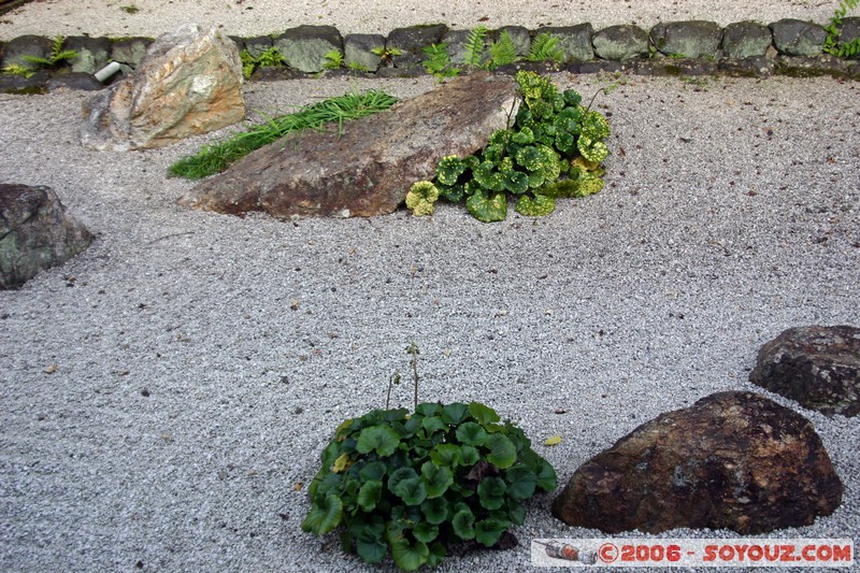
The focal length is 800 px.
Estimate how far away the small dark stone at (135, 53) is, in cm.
713.7
